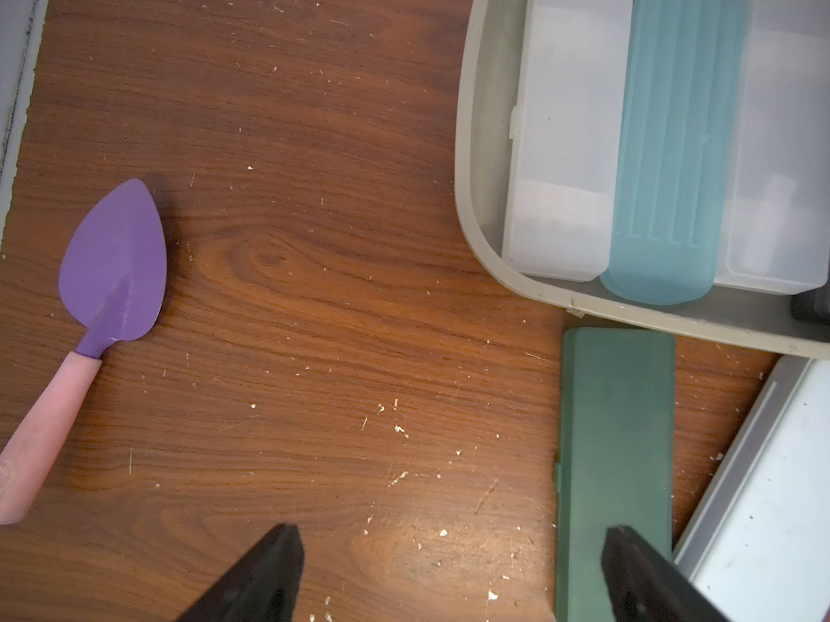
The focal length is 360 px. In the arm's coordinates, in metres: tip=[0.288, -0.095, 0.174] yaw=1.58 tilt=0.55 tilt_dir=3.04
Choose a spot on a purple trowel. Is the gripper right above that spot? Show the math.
Purple trowel: at (114, 260)
Where the gripper would land: (436, 415)
Gap right in the image ≈ -0.223 m
Gap up in the image ≈ 0.103 m
Image right, in the arm's axes = (cos(yaw), sin(yaw)) = (cos(1.58), sin(1.58)) = (-0.009, 1.000)
Image up, in the arm's axes = (-sin(yaw), cos(yaw)) = (-1.000, -0.009)
Move = gap right × image right + gap up × image up = -0.223 × (-0.009, 1.000) + 0.103 × (-1.000, -0.009) = (-0.101, -0.224) m
New position = tip + move = (0.288, -0.095) + (-0.101, -0.224) = (0.187, -0.319) m
Distance to move = √((-0.101)² + (-0.224)²) = 0.246 m
Lined up (within 0.02 m)? 0.246 ≥ 0.02, so no
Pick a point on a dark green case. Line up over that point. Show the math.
Dark green case: at (616, 468)
Where the gripper would land: (436, 415)
Gap right in the image ≈ 0.118 m
Gap up in the image ≈ -0.030 m
Image right, in the arm's axes = (cos(yaw), sin(yaw)) = (cos(1.58), sin(1.58)) = (-0.009, 1.000)
Image up, in the arm's axes = (-sin(yaw), cos(yaw)) = (-1.000, -0.009)
Move = gap right × image right + gap up × image up = 0.118 × (-0.009, 1.000) + (-0.030) × (-1.000, -0.009) = (0.029, 0.118) m
New position = tip + move = (0.288, -0.095) + (0.029, 0.118) = (0.317, 0.023) m
Distance to move = √(0.029² + 0.118²) = 0.122 m
Lined up before moving (within 0.02 m)? 0.122 ≥ 0.02, so no
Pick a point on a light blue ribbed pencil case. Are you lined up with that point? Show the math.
Light blue ribbed pencil case: at (686, 20)
Where the gripper would land: (436, 415)
Gap right in the image ≈ 0.171 m
Gap up in the image ≈ 0.255 m
Image right, in the arm's axes = (cos(yaw), sin(yaw)) = (cos(1.58), sin(1.58)) = (-0.009, 1.000)
Image up, in the arm's axes = (-sin(yaw), cos(yaw)) = (-1.000, -0.009)
Move = gap right × image right + gap up × image up = 0.171 × (-0.009, 1.000) + 0.255 × (-1.000, -0.009) = (-0.257, 0.169) m
New position = tip + move = (0.288, -0.095) + (-0.257, 0.169) = (0.031, 0.074) m
Distance to move = √((-0.257)² + 0.169²) = 0.308 m
Lined up (within 0.02 m)? 0.308 ≥ 0.02, so no
